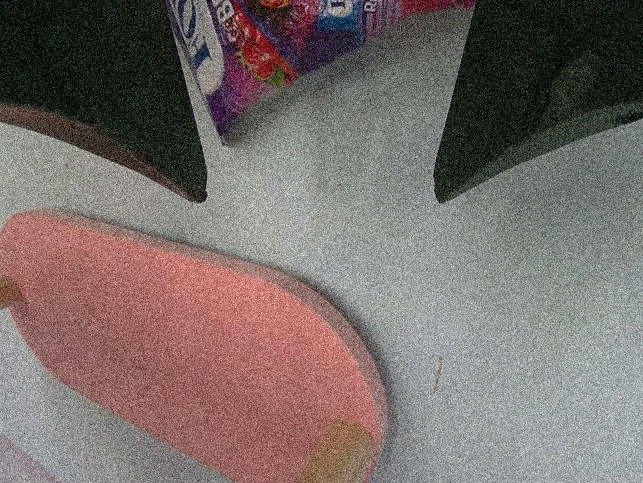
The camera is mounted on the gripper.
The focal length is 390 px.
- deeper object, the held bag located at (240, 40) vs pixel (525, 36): The held bag located at (240, 40)
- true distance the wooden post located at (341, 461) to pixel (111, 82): 7.9 in
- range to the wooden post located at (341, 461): 8.0 in
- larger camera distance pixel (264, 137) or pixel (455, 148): Pixel (264, 137)
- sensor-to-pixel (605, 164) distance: 6.3 in
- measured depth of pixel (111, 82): 3.2 in
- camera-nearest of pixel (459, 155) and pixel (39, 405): Pixel (459, 155)
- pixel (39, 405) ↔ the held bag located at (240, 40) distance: 21.2 in
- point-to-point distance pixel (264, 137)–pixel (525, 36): 6.6 in
